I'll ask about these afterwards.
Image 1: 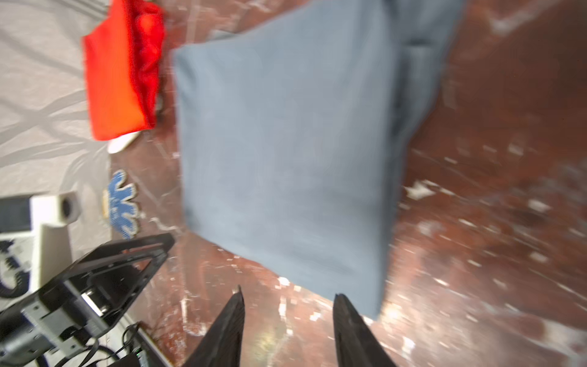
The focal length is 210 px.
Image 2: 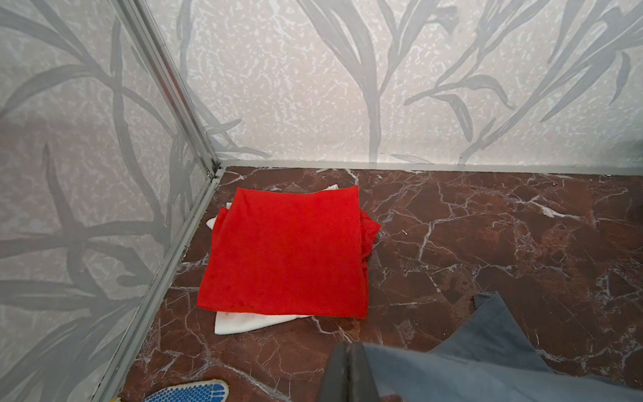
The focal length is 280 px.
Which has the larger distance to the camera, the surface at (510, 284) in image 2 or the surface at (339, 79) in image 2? That would be the surface at (339, 79) in image 2.
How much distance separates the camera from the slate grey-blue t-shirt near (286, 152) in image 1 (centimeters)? 18.4 cm, roughly.
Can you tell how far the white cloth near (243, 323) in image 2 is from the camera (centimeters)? It's roughly 41.2 cm from the lens.
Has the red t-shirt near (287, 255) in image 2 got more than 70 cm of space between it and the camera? No
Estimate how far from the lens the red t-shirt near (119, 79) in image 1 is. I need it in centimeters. 34.0 cm.
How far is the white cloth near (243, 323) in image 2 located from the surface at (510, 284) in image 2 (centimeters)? Just about 41.3 cm.
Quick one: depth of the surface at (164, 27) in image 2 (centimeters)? 50.5 cm or so.
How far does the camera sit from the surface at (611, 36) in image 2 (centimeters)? It's 40.9 cm away.
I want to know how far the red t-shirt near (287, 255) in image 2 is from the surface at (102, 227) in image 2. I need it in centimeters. About 28.4 cm apart.
